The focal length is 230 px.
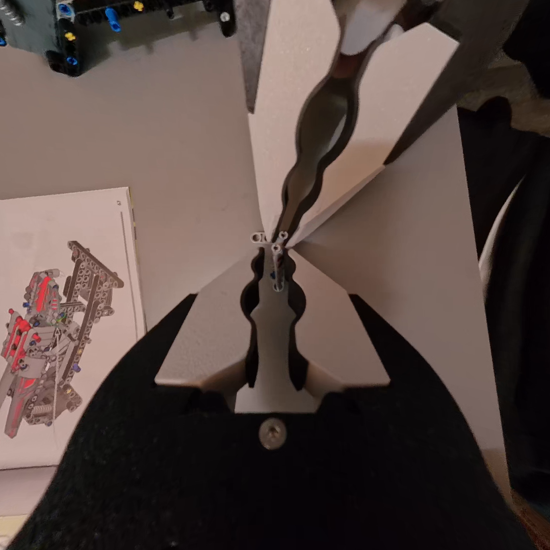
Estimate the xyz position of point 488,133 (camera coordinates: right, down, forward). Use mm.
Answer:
(208, -137, 225)

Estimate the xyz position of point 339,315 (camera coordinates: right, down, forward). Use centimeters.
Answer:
(2.4, 1.5, 8.6)

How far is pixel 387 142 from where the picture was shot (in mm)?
96

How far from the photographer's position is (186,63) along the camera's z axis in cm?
15.9

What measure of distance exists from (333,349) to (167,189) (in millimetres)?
155

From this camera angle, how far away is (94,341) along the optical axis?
16.4 centimetres

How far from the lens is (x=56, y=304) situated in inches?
6.50

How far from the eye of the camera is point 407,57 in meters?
0.08

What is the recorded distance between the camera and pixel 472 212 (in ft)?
0.69

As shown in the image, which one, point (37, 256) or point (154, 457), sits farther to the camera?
point (37, 256)

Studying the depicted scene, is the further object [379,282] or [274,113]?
[379,282]

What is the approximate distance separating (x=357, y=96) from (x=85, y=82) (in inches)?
7.48

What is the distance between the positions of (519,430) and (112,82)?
0.41 meters

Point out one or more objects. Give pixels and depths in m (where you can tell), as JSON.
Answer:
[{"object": "open instruction booklet", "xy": [59, 297], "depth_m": 0.165}, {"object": "small light grey lego connector", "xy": [258, 237]}, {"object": "black lego chassis", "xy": [70, 47], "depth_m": 0.145}]

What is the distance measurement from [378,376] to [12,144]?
26.4 cm

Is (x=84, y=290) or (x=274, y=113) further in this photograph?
(x=84, y=290)

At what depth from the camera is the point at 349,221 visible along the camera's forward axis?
0.16m

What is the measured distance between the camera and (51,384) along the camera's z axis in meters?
0.16
